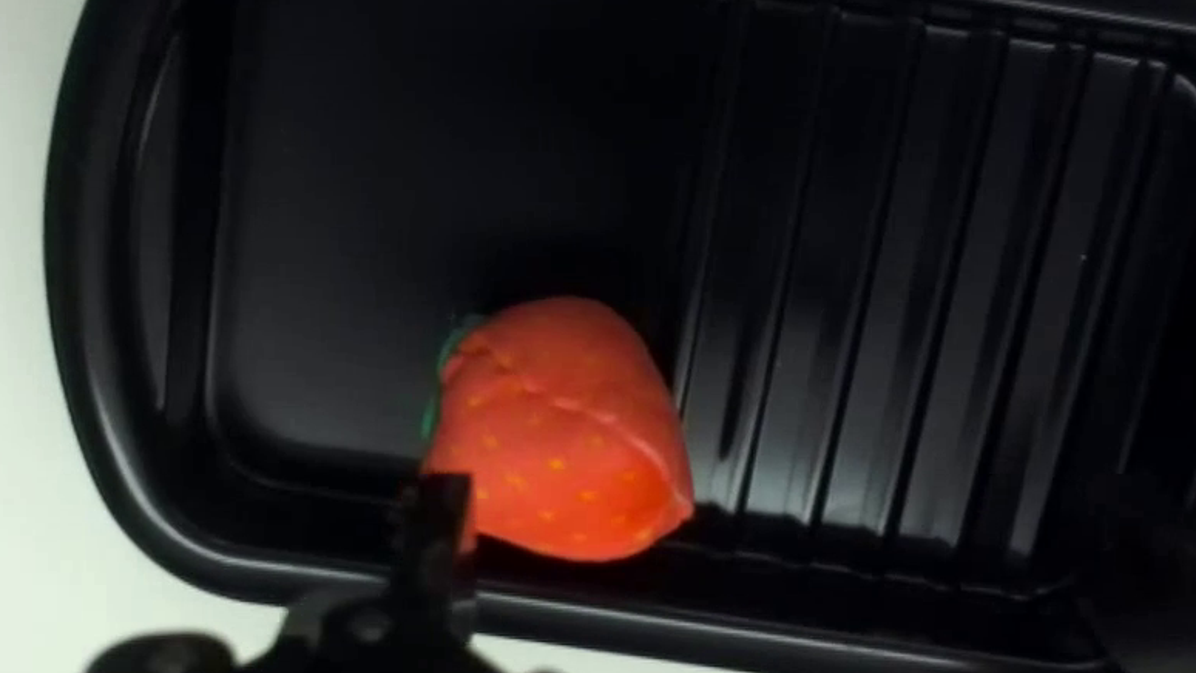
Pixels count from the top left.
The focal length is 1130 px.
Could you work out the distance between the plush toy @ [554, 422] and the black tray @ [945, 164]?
0.105 m
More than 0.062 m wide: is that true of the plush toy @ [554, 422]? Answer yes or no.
no
